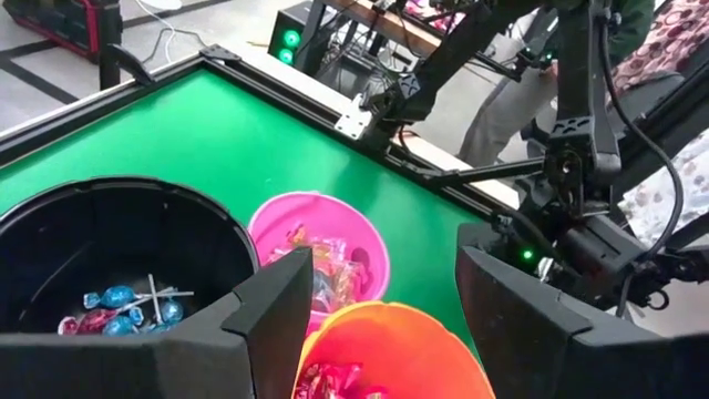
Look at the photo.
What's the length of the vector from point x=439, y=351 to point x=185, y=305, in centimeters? approximately 25.7 centimeters
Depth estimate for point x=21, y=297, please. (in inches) approximately 10.7 inches
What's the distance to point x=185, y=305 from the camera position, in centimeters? approximately 36.8 centimeters
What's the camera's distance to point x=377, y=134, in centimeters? approximately 68.3 centimeters
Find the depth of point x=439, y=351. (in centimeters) approximately 32.4 centimeters
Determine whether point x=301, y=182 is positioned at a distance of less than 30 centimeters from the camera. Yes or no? no
